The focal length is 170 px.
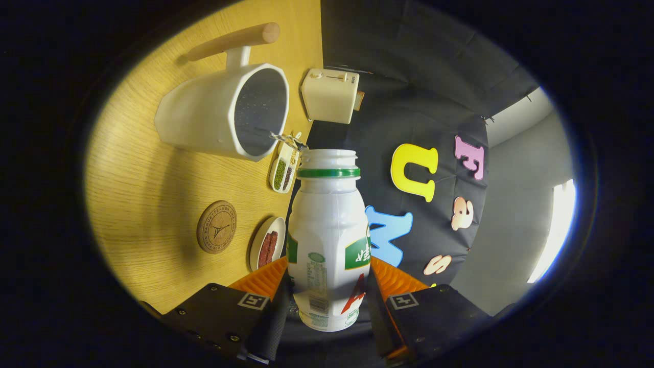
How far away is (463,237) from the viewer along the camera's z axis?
85.8 centimetres

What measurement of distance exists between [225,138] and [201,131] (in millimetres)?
23

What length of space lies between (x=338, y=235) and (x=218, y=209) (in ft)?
0.721

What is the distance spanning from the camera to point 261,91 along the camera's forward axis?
0.113 metres

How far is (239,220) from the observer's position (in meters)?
0.305

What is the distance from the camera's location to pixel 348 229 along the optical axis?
0.301 ft

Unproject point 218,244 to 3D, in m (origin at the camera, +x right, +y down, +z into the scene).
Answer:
(-0.186, 0.103, 0.219)

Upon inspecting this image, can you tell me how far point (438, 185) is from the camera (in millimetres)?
876

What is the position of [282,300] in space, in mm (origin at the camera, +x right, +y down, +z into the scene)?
(-31, 80, 80)

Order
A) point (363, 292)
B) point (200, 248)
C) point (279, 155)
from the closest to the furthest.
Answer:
point (363, 292) → point (200, 248) → point (279, 155)

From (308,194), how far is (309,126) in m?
0.721

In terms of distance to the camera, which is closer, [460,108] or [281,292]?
[281,292]

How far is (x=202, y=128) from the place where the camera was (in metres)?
0.073

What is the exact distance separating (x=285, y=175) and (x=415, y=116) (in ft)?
3.143

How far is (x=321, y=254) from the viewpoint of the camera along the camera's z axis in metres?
0.089

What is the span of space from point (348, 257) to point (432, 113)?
1.296 metres

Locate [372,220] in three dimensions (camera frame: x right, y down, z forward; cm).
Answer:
(21.4, 17.4, 82.9)

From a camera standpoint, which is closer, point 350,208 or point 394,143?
point 350,208

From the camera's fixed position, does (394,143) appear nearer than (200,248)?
No

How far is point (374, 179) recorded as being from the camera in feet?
2.787

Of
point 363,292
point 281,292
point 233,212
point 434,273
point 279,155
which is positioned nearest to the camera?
point 281,292

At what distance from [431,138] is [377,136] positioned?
394 millimetres

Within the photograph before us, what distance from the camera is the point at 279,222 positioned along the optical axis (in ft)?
1.550
